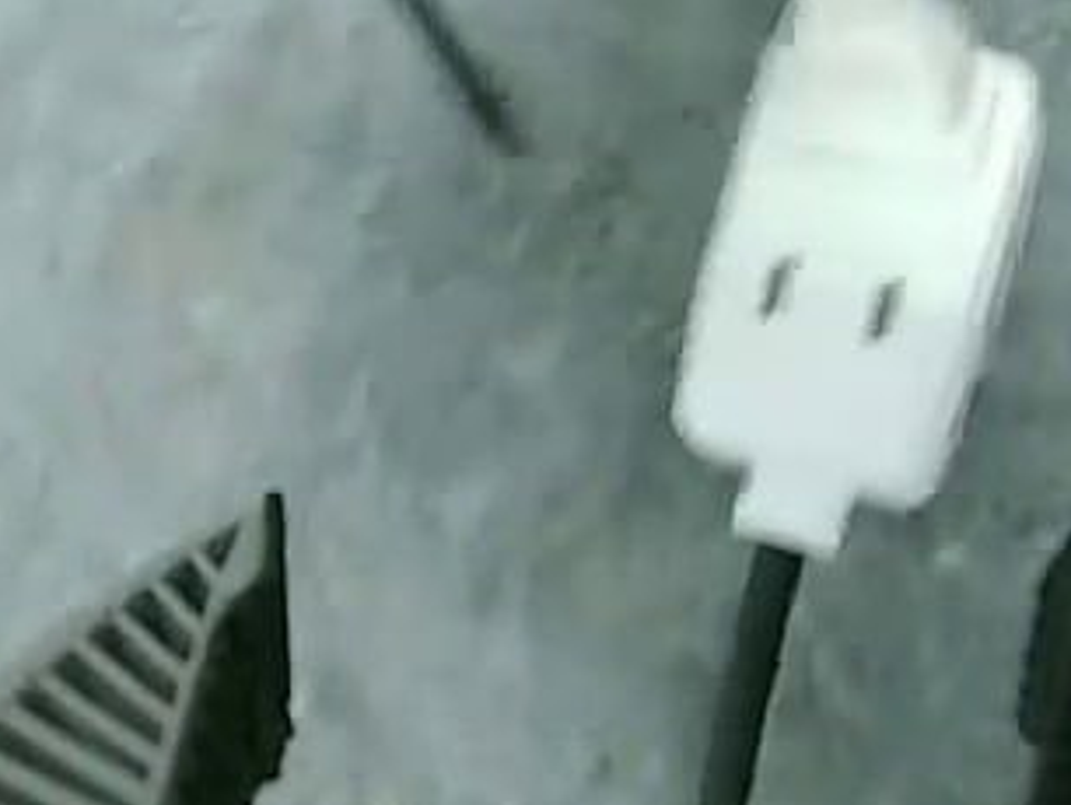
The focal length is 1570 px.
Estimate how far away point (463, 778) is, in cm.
21.4
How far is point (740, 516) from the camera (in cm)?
18.5
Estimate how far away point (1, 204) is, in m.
0.26
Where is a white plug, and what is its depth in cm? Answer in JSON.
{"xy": [873, 208], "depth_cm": 17.5}
